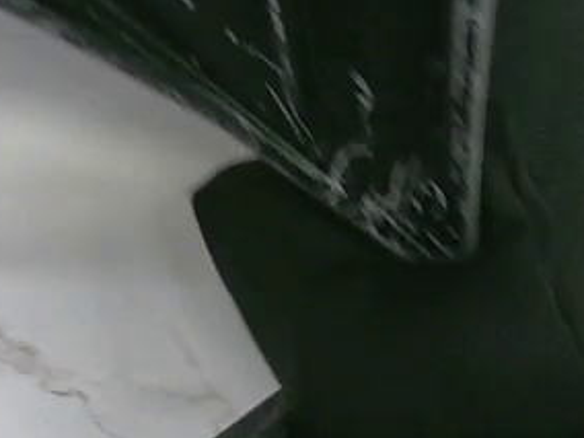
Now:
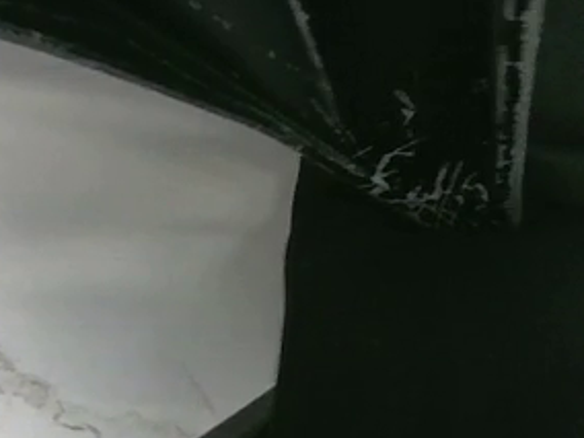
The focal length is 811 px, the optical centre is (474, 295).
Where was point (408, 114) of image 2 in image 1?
moved
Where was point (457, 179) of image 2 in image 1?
moved
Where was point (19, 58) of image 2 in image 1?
[17, 31]
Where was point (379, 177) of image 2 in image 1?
moved
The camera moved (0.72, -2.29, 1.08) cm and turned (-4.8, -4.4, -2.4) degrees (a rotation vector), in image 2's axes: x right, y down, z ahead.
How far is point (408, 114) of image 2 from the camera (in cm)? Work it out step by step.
Same point in image 1: it moved, so can't triangulate
Depth ≈ 10.6 cm
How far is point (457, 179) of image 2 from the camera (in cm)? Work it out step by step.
Same point in image 1: it moved, so can't triangulate
Depth ≈ 11.8 cm
